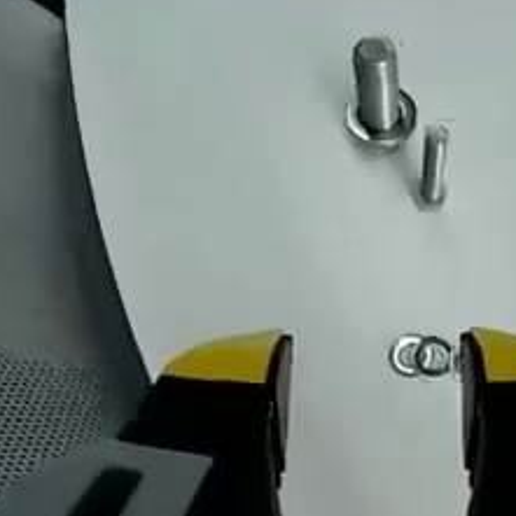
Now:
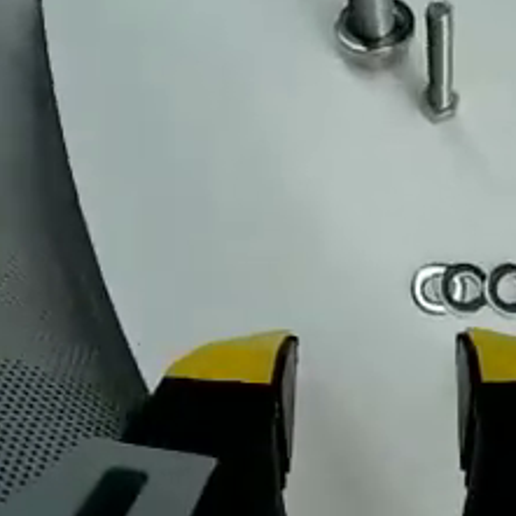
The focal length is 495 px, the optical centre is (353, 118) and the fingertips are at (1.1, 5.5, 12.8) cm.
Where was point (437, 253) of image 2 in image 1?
[414, 326]
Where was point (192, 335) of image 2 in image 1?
[189, 335]
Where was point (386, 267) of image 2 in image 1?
[369, 333]
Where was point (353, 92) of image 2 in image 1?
[354, 172]
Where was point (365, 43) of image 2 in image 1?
[369, 132]
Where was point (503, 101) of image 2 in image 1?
[488, 190]
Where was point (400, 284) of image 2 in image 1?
[381, 350]
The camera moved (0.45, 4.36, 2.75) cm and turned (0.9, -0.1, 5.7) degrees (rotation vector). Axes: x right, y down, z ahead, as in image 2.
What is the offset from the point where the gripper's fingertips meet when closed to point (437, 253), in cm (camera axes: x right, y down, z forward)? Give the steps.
Same point in image 1: (414, 326)
Lens distortion: too large to triangulate
Depth by eye ≈ 18.2 cm
Right of the camera ≈ 3.2 cm
Down from the camera ≈ 5.1 cm
From the fingertips = (right, down, depth) - fingertips = (3.2, 5.1, 18.2) - (1.1, 5.5, 12.8) = (2.1, -0.4, 5.4) cm
Between the fingers? no
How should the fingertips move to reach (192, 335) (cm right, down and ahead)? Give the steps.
Same point in image 1: (189, 335)
Lens distortion: too large to triangulate
Depth by eye ≈ 17.4 cm
Right of the camera ≈ -6.4 cm
Down from the camera ≈ 8.5 cm
From the fingertips = (right, down, depth) - fingertips = (-6.4, 8.5, 17.4) - (1.1, 5.5, 12.8) = (-7.5, 3.0, 4.6) cm
Between the fingers? no
